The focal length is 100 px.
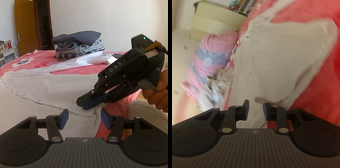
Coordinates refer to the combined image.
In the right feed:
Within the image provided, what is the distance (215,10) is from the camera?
1.570m

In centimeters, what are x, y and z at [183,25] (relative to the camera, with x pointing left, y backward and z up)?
(223.0, -192.8, 176.3)

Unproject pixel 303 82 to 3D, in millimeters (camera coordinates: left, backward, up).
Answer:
(-60, -114, 1)

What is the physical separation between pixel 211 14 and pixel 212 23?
0.724ft

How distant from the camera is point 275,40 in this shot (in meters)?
0.204

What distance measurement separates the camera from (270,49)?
21.5 centimetres

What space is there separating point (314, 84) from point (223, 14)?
236.1 centimetres

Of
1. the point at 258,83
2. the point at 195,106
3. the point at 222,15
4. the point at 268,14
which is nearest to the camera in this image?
the point at 258,83

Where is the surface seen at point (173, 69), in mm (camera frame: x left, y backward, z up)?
(1609, -1348, 256)

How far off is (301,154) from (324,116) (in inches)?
2.60

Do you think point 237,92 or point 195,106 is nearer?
point 237,92

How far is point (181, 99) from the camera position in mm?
1206

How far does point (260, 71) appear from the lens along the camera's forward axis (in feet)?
0.741

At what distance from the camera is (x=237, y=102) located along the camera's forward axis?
32.8 cm

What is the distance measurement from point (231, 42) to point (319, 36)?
1.048m

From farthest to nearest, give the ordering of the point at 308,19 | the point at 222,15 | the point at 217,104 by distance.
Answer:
the point at 222,15, the point at 217,104, the point at 308,19

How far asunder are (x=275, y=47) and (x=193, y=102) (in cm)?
154.0

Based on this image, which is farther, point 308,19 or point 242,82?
point 242,82

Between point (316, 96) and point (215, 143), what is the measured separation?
105mm

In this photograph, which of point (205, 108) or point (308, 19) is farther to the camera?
point (205, 108)

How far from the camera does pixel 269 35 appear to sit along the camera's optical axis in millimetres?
234

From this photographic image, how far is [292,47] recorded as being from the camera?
0.477 ft

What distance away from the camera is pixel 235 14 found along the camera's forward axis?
1.711m
